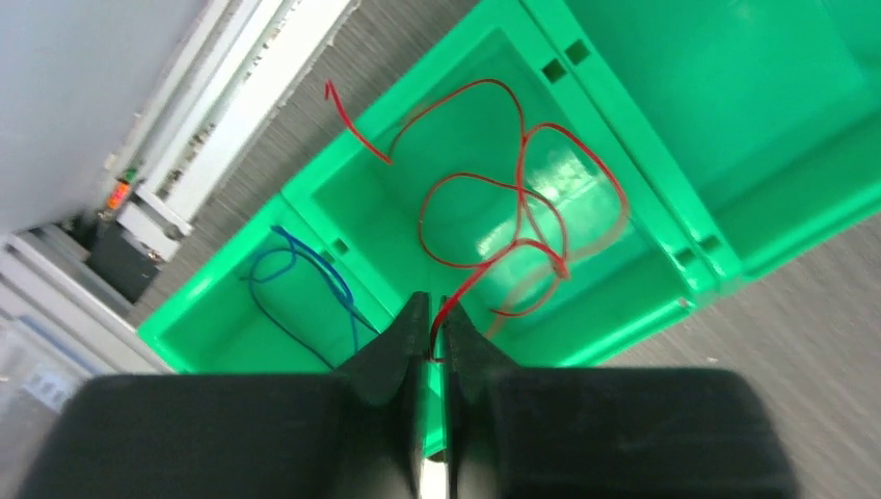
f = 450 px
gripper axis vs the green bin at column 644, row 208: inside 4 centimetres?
no
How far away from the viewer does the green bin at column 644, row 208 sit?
17.2 centimetres
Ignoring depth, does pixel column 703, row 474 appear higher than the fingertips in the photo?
no
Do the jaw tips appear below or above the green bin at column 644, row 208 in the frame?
below
